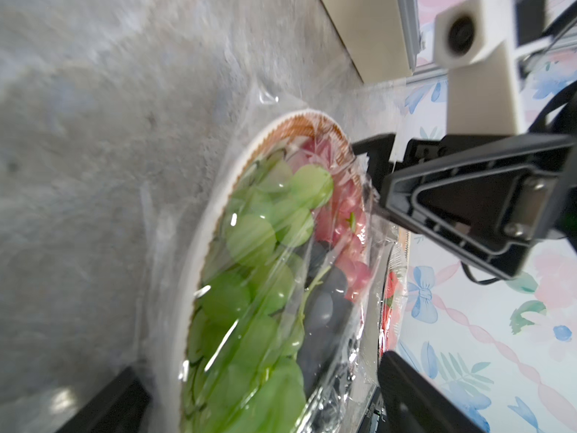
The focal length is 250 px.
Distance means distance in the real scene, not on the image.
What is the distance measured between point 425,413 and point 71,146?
12.4 centimetres

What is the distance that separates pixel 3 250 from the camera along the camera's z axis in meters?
0.058

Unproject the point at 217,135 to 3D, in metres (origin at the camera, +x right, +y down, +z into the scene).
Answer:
(-0.035, -0.036, 0.118)

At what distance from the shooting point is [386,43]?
0.262m

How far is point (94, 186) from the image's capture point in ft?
0.245

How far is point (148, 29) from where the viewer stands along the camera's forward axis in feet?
0.287

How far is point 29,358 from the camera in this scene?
0.063 m

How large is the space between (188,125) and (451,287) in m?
0.784

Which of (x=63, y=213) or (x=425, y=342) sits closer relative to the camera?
(x=63, y=213)

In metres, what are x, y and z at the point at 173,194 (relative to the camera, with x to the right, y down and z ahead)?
(-0.047, -0.008, 0.099)

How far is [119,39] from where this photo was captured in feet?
0.261

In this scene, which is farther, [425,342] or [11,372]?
[425,342]

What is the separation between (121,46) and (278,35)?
0.107 metres

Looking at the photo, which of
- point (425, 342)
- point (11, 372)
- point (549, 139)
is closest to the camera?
point (11, 372)

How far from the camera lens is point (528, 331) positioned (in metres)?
0.616

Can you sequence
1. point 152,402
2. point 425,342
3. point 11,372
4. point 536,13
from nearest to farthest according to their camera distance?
1. point 11,372
2. point 152,402
3. point 536,13
4. point 425,342

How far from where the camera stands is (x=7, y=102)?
0.190 feet

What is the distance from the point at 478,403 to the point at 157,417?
84.8 cm

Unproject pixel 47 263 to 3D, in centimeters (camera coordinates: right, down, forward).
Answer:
(-6.9, 1.3, 6.5)

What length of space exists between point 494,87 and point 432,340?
724 millimetres

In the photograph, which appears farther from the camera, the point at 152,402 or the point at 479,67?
the point at 479,67

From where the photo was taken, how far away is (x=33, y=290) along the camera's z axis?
0.063 m

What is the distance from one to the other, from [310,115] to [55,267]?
0.331 feet
